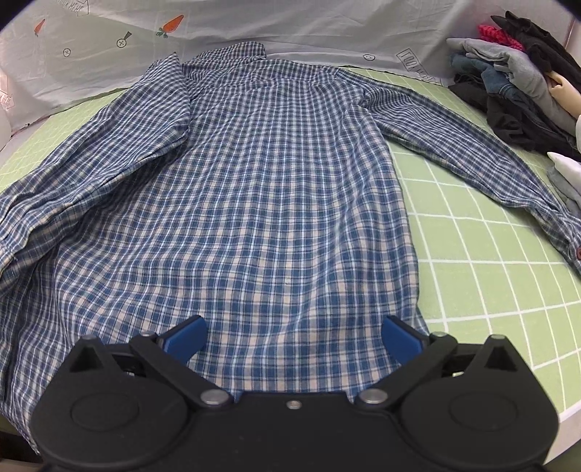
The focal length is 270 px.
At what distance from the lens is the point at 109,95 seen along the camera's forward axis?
0.44 metres

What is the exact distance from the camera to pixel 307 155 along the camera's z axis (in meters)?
0.25

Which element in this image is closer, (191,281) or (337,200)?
(191,281)

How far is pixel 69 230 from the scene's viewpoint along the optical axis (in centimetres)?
17.3

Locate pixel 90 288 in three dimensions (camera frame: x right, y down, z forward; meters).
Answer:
(-0.145, 0.026, 0.150)

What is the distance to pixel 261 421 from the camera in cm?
4.8

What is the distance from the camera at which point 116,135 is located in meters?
0.24

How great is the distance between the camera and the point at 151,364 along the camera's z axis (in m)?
0.07

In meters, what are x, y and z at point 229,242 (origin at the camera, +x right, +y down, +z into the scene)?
(-0.047, -0.007, 0.186)

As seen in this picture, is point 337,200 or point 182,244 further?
point 337,200

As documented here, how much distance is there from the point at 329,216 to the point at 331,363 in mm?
107

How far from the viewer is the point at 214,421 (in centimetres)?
4.6

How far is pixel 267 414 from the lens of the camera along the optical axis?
5.0 cm

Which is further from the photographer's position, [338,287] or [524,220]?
[524,220]

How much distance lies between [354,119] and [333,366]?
0.24 metres

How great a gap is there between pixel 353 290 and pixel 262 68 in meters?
0.43

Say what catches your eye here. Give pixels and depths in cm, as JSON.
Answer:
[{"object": "green checked mat", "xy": [479, 261], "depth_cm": 18.1}]

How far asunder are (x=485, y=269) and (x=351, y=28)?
55.4 centimetres
